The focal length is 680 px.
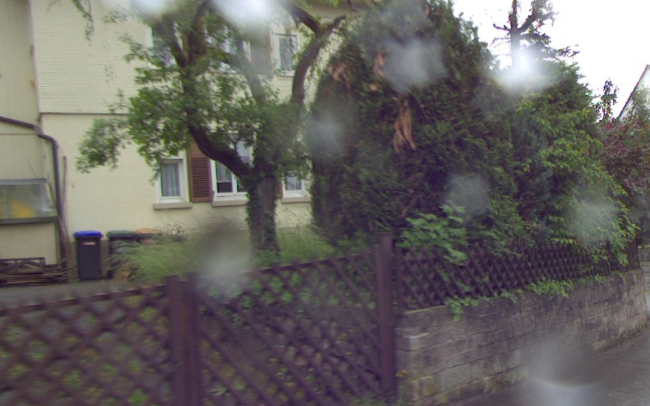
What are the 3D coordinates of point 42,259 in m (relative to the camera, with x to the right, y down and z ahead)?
(-6.00, 1.19, 15.34)

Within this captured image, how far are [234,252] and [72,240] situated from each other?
6.79 meters

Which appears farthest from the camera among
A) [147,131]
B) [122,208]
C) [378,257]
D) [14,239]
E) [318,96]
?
[122,208]

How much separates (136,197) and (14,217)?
8.43 ft

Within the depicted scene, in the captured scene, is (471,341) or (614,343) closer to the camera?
(471,341)

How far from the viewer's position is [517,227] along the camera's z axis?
302 inches

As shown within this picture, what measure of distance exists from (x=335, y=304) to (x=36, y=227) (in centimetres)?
1088

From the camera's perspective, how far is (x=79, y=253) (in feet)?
50.6

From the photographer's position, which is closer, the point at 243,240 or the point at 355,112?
the point at 355,112

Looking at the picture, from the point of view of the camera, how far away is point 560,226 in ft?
28.0

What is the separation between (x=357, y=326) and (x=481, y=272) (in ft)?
6.38

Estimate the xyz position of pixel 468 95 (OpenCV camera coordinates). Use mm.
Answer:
(1595, -1144, 7412)

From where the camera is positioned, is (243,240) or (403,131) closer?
(403,131)

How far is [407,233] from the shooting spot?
668 centimetres

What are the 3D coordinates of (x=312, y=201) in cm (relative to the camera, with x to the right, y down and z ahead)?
(-13, -1, 771)

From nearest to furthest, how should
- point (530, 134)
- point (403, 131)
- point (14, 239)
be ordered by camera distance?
1. point (403, 131)
2. point (530, 134)
3. point (14, 239)

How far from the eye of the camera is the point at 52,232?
51.4ft

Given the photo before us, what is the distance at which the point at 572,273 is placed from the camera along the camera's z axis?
9180mm

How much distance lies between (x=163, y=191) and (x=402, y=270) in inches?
474

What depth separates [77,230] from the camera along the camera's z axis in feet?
52.6

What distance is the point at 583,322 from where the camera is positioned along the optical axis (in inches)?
337

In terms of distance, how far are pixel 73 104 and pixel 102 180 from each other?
5.63 feet

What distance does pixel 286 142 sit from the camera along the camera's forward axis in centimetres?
962
